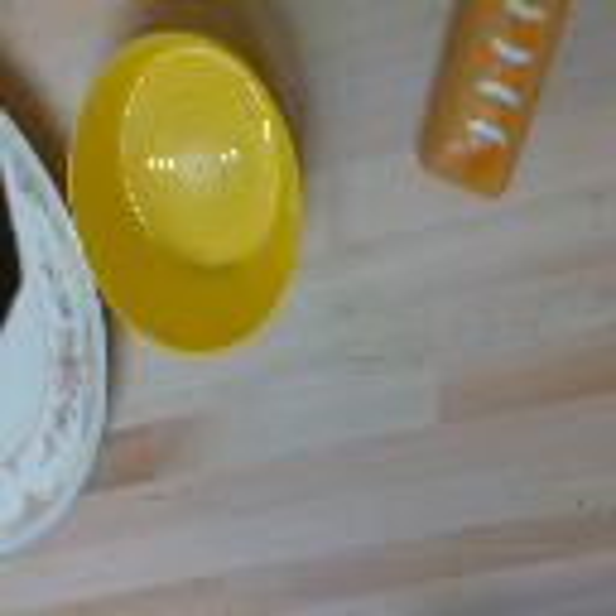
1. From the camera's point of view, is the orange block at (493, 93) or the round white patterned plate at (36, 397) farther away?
The round white patterned plate.
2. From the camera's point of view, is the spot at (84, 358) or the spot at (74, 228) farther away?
The spot at (84, 358).
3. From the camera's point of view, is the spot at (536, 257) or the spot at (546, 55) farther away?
The spot at (536, 257).
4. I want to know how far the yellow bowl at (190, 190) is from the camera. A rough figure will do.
~32 centimetres.
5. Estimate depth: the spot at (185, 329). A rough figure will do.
~31 centimetres.
